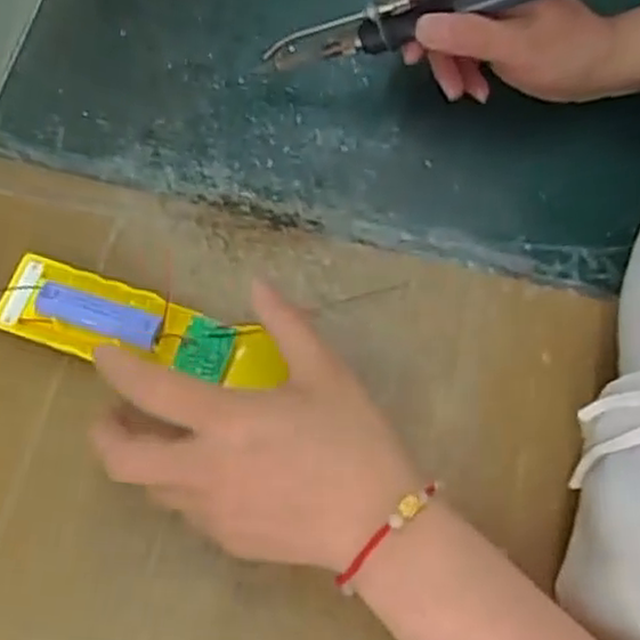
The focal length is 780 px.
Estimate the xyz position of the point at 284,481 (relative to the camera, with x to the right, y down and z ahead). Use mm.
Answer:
(-14, 63, 312)

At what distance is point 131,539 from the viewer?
38.2 cm

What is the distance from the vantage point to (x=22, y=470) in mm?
391

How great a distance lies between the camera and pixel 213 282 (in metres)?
0.423

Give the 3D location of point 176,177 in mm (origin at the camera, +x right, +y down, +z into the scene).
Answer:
(-83, -82, 441)

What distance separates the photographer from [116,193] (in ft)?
1.425

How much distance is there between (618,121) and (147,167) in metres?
0.270

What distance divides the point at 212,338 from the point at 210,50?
19.0 centimetres

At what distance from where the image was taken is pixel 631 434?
0.963ft

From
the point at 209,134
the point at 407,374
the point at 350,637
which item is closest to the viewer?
the point at 350,637

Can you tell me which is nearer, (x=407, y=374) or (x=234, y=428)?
(x=234, y=428)

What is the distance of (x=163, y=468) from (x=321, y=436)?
2.66 inches

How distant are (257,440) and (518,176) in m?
0.230

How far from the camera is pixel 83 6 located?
45.5 cm

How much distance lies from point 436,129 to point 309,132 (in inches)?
2.91

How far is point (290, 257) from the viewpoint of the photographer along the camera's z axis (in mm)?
423

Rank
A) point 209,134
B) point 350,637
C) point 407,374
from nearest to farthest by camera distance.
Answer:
point 350,637, point 407,374, point 209,134

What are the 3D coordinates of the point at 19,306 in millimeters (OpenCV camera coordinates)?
(-152, -7, 393)

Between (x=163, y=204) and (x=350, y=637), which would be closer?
(x=350, y=637)

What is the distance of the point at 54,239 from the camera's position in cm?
42.7

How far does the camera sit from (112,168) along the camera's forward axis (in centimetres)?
44.1

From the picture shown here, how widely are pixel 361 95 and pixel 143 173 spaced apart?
13.8 centimetres

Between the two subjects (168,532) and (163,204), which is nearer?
(168,532)
